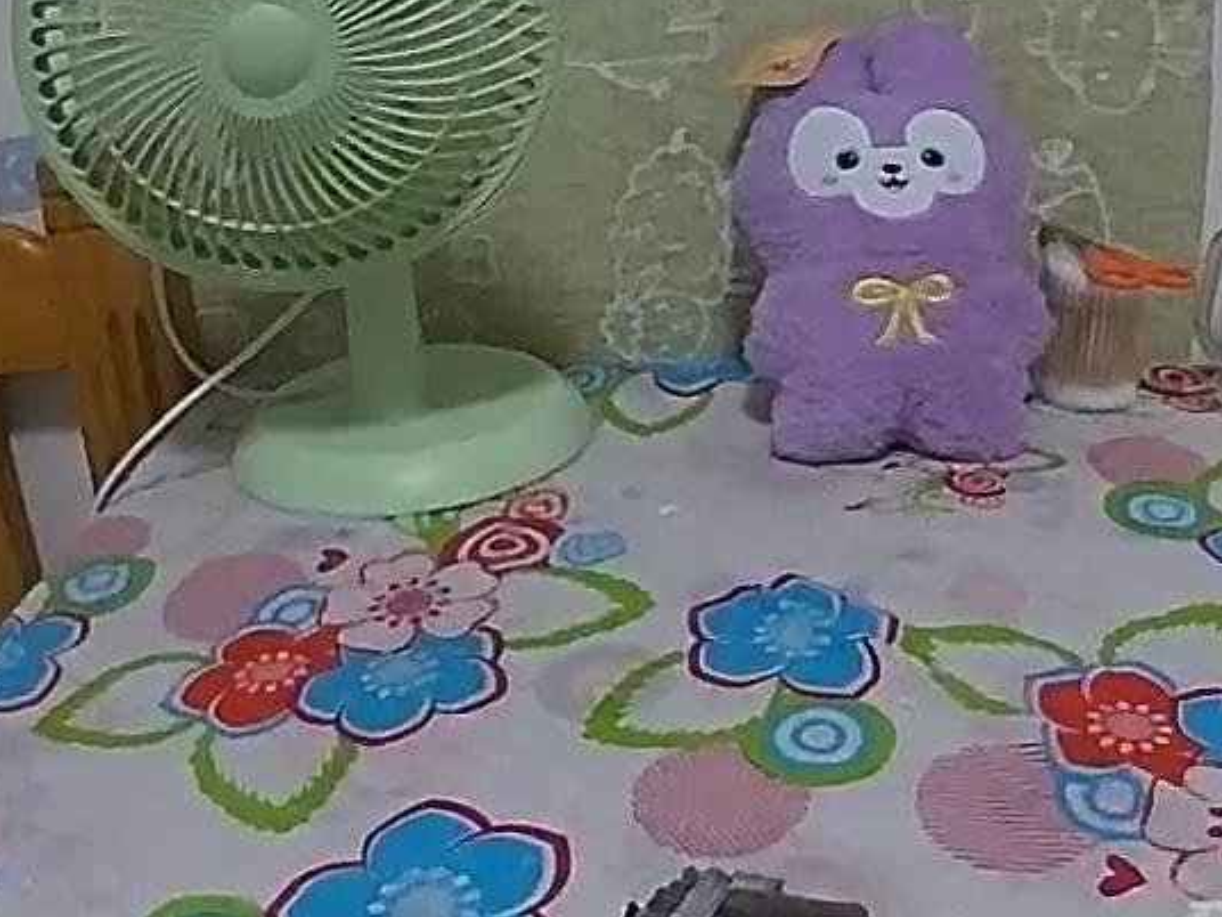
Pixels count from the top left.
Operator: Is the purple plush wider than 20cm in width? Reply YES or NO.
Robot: NO
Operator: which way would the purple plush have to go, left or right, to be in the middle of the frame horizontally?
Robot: Left
